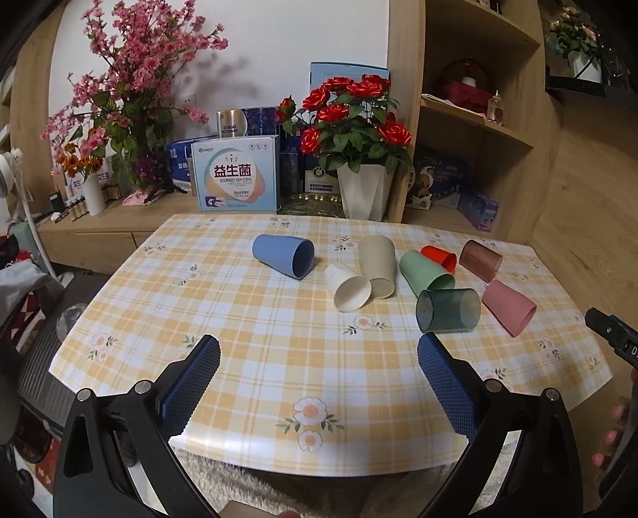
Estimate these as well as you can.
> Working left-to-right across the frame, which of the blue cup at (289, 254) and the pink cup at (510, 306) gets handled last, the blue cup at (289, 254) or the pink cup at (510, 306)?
The pink cup
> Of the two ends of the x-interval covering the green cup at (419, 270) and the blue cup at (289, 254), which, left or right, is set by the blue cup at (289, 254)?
Left
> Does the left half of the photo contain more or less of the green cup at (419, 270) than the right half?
Less
